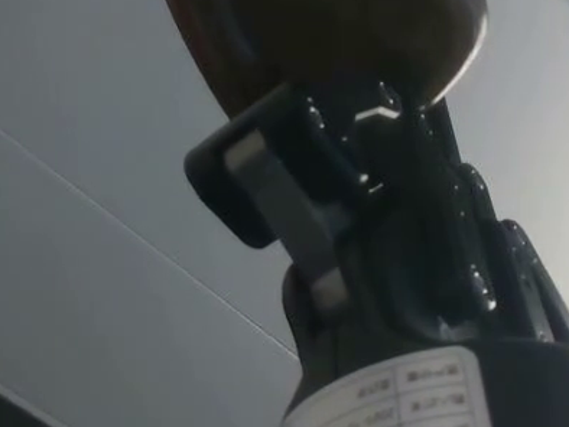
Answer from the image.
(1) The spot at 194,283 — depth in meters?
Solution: 1.56 m
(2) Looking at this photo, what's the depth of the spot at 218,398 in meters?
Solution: 1.67 m
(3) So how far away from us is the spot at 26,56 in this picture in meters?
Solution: 1.36 m
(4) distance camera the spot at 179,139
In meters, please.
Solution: 1.43 m
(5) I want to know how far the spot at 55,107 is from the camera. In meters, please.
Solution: 1.40 m
